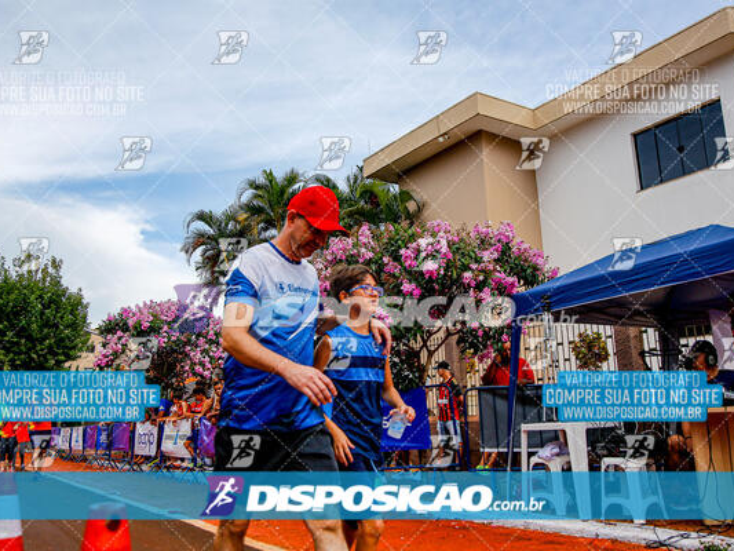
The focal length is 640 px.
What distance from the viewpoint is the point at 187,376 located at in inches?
892

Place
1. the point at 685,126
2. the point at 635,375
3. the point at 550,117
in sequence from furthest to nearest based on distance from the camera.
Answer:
the point at 550,117
the point at 685,126
the point at 635,375

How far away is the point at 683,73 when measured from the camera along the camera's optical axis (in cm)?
1465

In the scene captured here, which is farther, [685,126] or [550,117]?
[550,117]

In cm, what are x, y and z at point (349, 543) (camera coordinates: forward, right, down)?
(373, -11, 157)

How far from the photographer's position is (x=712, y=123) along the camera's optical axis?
14108 millimetres

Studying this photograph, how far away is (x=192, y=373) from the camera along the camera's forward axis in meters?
22.7

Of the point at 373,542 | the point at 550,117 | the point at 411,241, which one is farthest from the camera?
the point at 550,117

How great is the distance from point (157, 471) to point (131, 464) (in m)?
1.34

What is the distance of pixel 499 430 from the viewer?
748 cm

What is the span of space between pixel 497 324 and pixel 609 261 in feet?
12.5

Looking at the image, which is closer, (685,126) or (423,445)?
(423,445)

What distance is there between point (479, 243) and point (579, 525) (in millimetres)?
5960

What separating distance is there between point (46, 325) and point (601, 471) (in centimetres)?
2726

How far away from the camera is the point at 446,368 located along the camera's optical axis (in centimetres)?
1060

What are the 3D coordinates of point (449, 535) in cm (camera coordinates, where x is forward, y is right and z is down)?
(609, 79, 248)

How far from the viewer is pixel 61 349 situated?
28.3 metres

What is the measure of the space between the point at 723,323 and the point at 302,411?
7.62 m

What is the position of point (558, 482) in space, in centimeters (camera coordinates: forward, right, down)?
(663, 198, 214)

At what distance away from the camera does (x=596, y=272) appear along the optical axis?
23.2 feet

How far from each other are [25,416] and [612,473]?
1263cm

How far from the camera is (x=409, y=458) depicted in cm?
1023

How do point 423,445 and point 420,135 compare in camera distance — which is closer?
point 423,445
